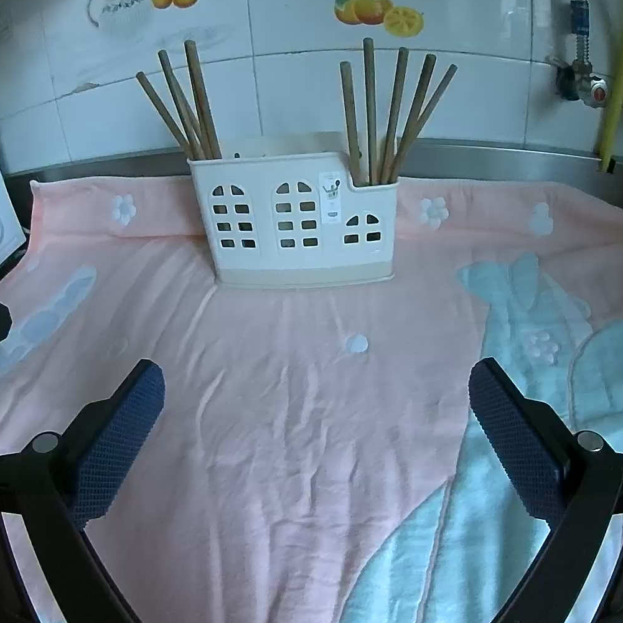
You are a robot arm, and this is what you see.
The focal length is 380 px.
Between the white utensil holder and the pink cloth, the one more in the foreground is the pink cloth.
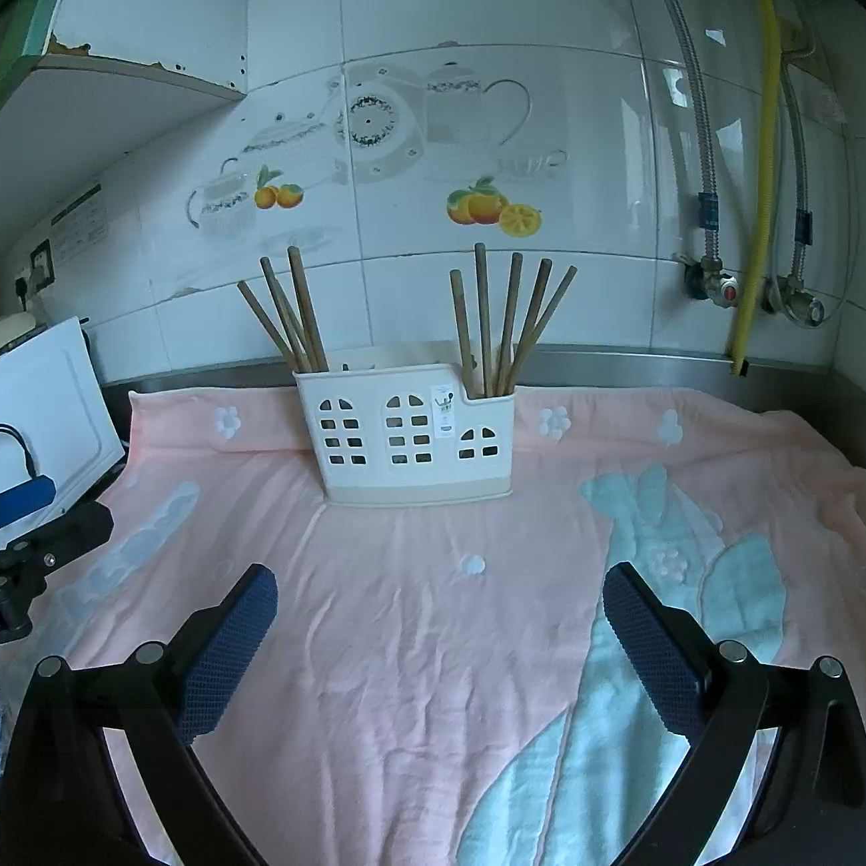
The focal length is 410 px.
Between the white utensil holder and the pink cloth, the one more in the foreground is the pink cloth.
